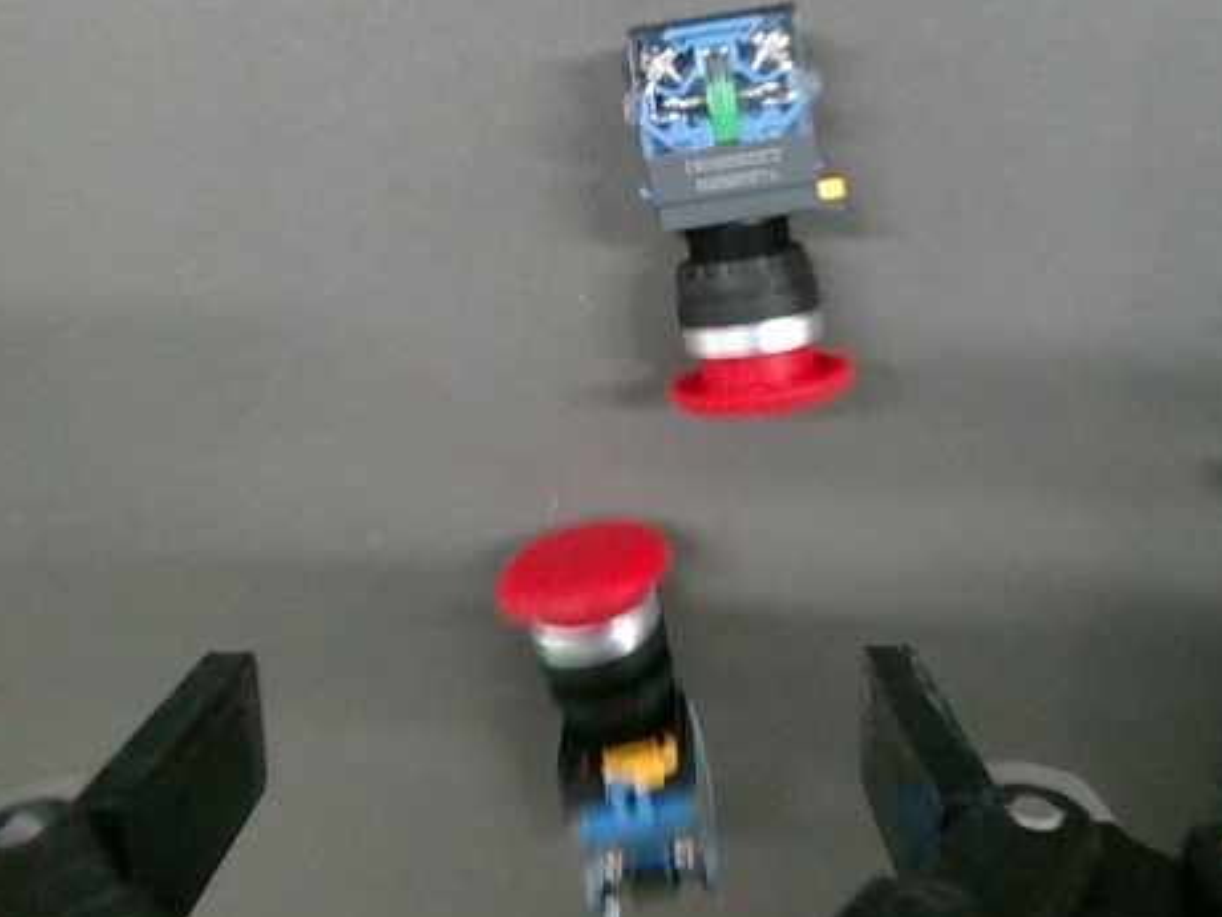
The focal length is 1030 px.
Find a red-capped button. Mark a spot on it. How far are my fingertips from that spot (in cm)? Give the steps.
Where the fingertips would meet: pixel (565, 717), depth ≈ 16.4 cm
Red-capped button: pixel (583, 575), depth ≈ 22.2 cm
Forward = object depth − fingertip depth = 22.2 − 16.4 = 5.8 cm
Right of the fingertips ≈ 0.0 cm
Down from the fingertips ≈ -0.9 cm
Distance = √(forward² + right² + down²) = √(5.8² + 0.0² + (-0.9)²) = 5.9 cm
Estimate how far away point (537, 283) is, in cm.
23.1
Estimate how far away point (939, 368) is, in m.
0.23
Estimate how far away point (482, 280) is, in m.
0.23
